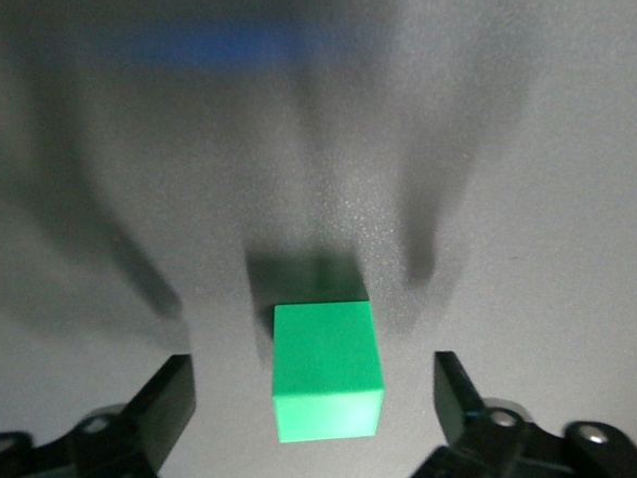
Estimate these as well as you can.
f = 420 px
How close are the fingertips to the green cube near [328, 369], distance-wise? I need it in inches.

approx. 1.4 inches

